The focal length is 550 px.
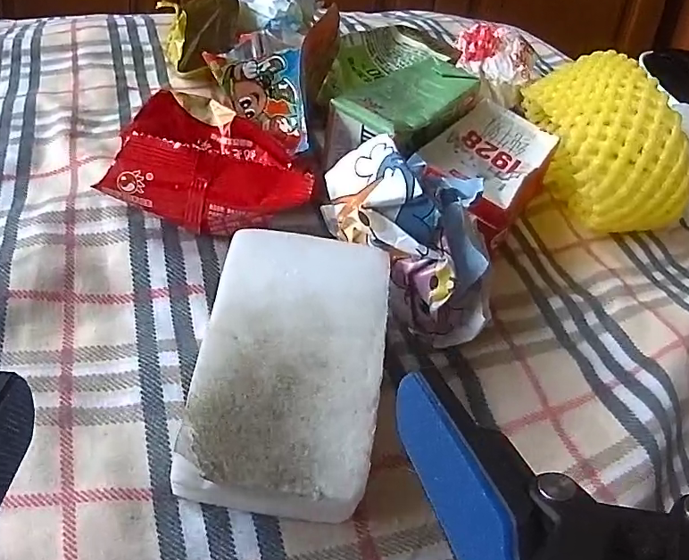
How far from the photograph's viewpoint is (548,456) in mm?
172

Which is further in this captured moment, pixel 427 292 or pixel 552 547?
pixel 427 292

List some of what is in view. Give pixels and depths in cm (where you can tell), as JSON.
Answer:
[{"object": "red wrapper", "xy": [200, 168], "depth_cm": 19.4}, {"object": "crumpled cartoon wrapper", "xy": [423, 218], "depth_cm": 18.8}, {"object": "red-white carton", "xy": [500, 164], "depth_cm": 24.4}, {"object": "white foam block", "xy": [288, 379]}, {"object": "green carton", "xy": [404, 91], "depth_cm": 24.2}]

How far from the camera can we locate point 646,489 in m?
0.17

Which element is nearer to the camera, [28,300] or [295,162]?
[28,300]

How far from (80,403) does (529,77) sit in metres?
0.32

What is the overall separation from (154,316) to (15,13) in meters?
1.03

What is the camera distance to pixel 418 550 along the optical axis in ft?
0.47

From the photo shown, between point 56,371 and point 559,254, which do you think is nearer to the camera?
point 56,371

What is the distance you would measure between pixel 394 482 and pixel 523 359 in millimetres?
75

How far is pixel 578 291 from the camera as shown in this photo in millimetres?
237

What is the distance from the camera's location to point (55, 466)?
0.441 feet

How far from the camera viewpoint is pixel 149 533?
0.13m

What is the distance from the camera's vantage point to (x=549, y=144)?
0.26 meters

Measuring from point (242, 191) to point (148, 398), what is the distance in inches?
3.17

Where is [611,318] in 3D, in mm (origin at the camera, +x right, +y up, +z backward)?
(118, -19, -226)

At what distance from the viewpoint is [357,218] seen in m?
0.20

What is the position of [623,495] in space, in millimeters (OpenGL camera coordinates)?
(98, -73, -164)
